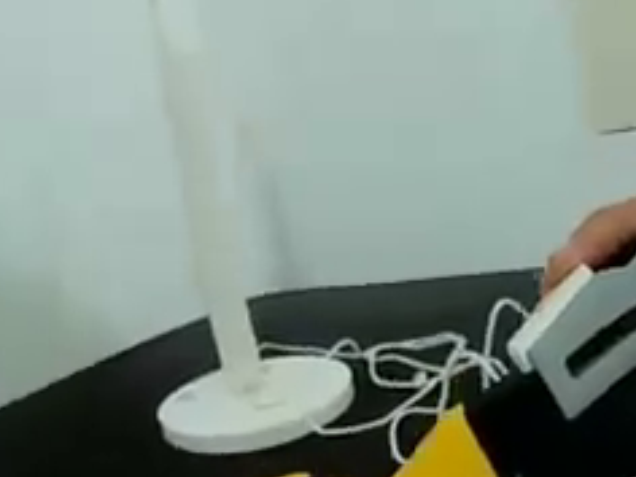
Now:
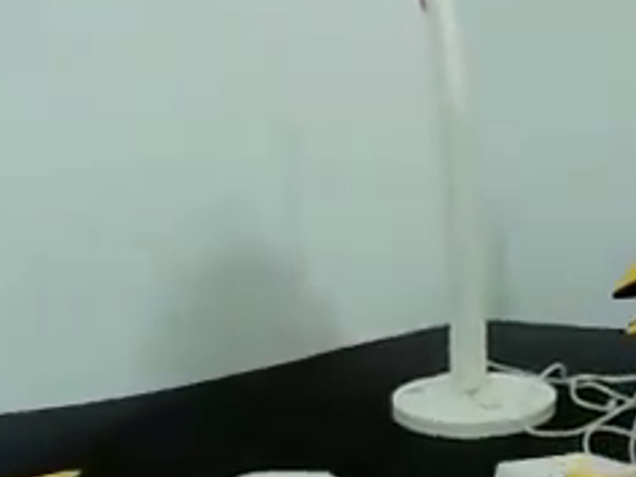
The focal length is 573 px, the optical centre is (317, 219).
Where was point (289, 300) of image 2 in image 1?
[49, 308]
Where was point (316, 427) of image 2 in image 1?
[76, 462]
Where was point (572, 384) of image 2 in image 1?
[370, 358]
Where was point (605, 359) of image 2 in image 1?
[406, 322]
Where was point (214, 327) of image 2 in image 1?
out of view
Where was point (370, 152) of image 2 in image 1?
[118, 127]
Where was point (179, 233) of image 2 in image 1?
out of view
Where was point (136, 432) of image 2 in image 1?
out of view
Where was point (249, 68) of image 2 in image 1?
out of view
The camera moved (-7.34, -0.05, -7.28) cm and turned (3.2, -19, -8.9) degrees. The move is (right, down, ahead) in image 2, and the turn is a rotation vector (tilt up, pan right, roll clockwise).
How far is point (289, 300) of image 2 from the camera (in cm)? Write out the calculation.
Match in image 1: (49, 308)
Lens distortion: too large to triangulate
Depth by eye ≈ 72.0 cm
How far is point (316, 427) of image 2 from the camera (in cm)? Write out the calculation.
Match in image 1: (76, 462)
Lens distortion: too large to triangulate
Depth by eye ≈ 45.9 cm
